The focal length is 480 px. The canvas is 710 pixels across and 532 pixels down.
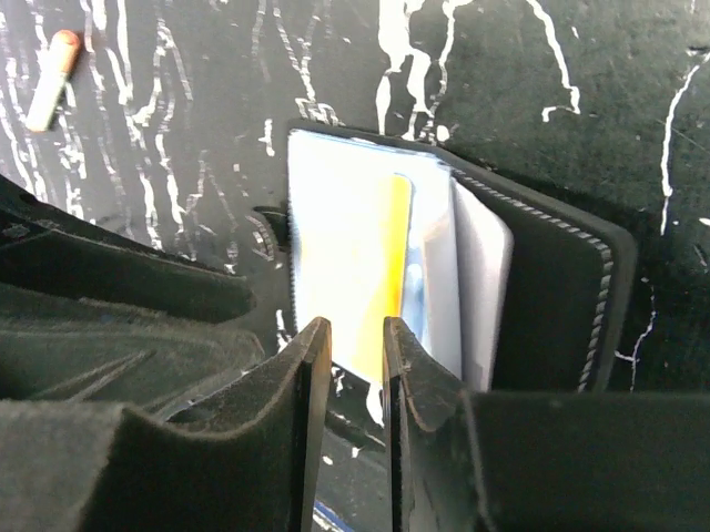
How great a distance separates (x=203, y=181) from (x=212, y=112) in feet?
0.131

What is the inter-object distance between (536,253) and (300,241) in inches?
4.11

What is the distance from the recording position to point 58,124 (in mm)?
385

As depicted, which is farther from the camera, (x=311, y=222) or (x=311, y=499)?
(x=311, y=222)

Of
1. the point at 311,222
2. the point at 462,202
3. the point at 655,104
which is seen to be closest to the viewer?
the point at 655,104

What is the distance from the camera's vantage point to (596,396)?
0.111 ft

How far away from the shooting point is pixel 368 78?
0.170 metres

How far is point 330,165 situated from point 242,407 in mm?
117

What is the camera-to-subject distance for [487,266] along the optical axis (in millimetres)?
138

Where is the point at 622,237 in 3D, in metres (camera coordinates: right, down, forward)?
(0.069, -0.007, 0.120)

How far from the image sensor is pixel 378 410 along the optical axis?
8.67 inches

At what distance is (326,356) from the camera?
147mm

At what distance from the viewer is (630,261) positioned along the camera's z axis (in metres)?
0.119

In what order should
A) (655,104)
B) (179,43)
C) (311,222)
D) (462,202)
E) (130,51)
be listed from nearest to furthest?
1. (655,104)
2. (462,202)
3. (311,222)
4. (179,43)
5. (130,51)

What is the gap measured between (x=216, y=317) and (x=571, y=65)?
0.494 feet

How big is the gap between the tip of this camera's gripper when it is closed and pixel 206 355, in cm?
4.9

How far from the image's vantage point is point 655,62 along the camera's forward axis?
0.111m

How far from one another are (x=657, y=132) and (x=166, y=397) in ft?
0.538

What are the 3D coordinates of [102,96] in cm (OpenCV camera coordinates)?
(-16.3, -11.0, 31.9)

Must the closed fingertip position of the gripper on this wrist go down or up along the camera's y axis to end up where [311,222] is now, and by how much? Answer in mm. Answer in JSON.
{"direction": "up", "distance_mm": 37}

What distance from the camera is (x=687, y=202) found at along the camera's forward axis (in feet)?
0.376

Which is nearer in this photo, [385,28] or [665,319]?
[665,319]

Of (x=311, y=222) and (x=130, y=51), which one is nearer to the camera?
(x=311, y=222)

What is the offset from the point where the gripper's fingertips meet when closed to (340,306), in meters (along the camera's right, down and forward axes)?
(-0.006, -0.003, 0.047)

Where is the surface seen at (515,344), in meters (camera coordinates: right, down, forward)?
(0.047, 0.023, 0.139)

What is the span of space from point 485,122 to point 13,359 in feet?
0.501

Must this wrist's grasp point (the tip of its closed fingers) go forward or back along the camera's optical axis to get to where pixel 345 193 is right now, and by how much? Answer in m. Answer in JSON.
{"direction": "forward", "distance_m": 0.029}
